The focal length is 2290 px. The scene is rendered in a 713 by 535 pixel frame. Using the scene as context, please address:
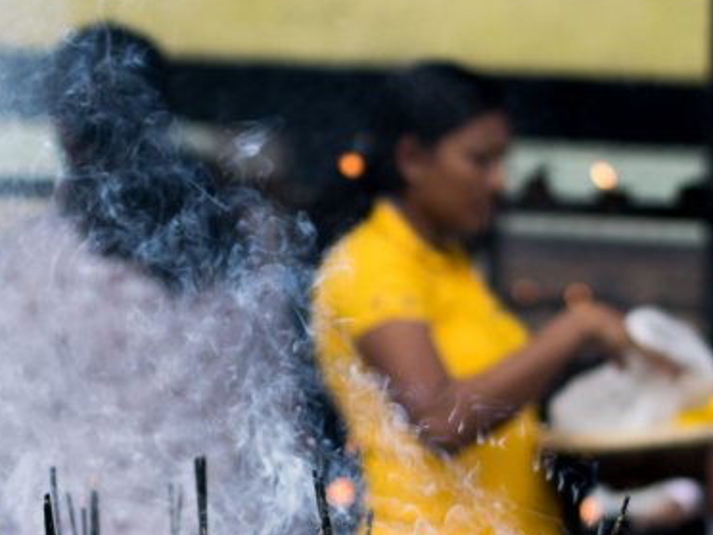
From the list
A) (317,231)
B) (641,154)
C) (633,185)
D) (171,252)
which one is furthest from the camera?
(641,154)

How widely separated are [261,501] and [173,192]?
2.57 feet

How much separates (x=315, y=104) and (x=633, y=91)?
54.7 inches

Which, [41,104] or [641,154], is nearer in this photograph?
[41,104]

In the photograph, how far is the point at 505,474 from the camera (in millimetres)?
3899

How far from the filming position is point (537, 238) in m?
11.0

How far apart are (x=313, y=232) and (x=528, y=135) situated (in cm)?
479

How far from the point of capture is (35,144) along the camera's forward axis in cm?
615

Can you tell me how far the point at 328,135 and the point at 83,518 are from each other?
6.12 m

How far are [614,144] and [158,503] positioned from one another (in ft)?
22.1

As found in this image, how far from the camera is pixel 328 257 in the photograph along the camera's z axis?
3.99m

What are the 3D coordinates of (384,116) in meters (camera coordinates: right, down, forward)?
(0.05, -0.27, 4.12)

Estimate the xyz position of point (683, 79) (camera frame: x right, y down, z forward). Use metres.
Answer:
(1.35, -0.78, 9.63)

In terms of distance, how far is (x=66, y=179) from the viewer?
143 inches

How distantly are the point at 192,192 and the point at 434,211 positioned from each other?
421 millimetres

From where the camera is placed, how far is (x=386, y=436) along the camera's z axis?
371 cm

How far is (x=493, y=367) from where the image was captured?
3904mm

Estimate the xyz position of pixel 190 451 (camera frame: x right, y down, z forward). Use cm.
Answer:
(-27, 30, 369)

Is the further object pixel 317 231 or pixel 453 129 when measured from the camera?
pixel 317 231

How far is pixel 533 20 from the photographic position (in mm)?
9181

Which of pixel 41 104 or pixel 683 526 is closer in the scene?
pixel 41 104

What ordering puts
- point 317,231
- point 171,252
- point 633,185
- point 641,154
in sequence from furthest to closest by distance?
point 641,154, point 633,185, point 317,231, point 171,252

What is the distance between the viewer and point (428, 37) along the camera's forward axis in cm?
908
